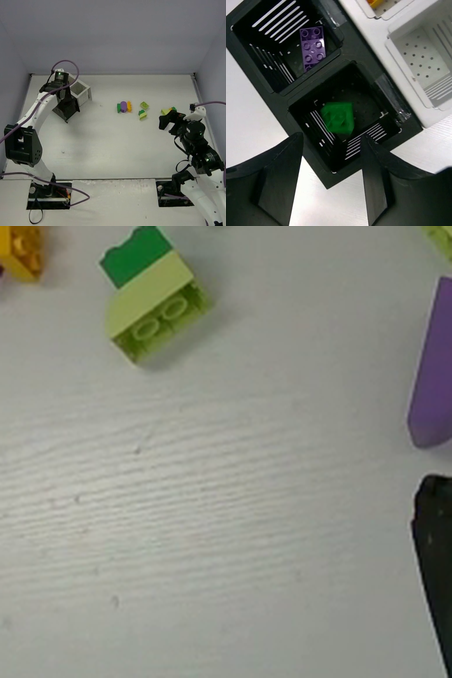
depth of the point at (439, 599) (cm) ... 14.3
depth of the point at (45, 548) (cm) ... 41.6
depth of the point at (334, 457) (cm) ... 39.2
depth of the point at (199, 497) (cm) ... 40.3
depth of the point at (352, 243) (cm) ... 41.7
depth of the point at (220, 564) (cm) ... 39.2
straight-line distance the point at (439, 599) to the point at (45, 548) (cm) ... 29.7
